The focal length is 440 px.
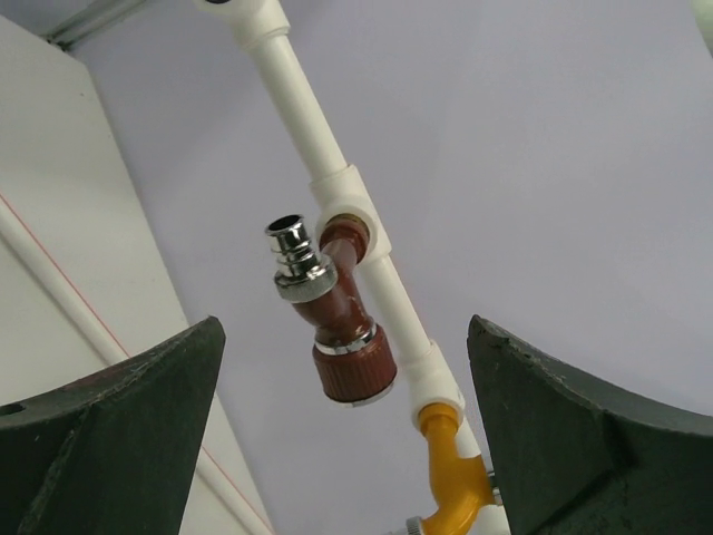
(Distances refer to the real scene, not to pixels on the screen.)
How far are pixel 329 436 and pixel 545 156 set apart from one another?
580 mm

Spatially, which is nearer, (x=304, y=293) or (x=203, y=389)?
(x=203, y=389)

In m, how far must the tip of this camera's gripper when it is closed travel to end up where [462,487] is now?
0.151

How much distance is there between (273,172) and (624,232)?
57.2 cm

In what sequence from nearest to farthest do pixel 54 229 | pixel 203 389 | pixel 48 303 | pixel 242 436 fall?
pixel 203 389 < pixel 48 303 < pixel 54 229 < pixel 242 436

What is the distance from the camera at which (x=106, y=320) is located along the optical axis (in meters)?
0.582

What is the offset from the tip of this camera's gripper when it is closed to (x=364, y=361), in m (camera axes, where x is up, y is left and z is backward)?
(-0.020, -0.007, -0.045)

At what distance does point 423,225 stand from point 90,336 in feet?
1.640

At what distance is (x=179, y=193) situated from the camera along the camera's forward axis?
77.6 cm

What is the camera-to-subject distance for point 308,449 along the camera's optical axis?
0.752 metres

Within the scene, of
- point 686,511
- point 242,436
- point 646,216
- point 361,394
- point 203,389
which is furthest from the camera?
point 242,436

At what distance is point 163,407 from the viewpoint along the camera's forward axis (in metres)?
0.101

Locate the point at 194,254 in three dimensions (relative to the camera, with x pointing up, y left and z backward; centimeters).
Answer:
(2.9, 28.8, -77.4)

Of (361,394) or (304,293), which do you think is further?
(361,394)

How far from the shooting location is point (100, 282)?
60.0 centimetres

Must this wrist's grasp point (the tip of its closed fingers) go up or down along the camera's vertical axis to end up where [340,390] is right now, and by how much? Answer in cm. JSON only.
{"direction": "down", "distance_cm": 3.4}

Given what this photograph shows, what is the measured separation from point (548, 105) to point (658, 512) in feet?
2.401

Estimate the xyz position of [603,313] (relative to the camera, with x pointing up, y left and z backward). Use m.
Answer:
(-0.066, -0.383, -0.672)

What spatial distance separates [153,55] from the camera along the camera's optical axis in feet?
2.556

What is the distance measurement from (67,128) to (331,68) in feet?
1.404

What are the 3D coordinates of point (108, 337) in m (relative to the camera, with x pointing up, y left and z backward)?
(-0.087, 0.325, -0.568)

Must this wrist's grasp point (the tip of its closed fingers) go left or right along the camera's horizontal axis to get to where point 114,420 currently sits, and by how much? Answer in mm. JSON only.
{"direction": "left", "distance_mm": 41}

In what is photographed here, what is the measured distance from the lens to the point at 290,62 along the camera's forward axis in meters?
0.256

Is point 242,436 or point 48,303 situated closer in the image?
point 48,303

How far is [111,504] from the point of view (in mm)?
80

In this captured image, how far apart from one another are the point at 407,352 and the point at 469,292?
0.409m

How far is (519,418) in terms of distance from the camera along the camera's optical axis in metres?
0.105
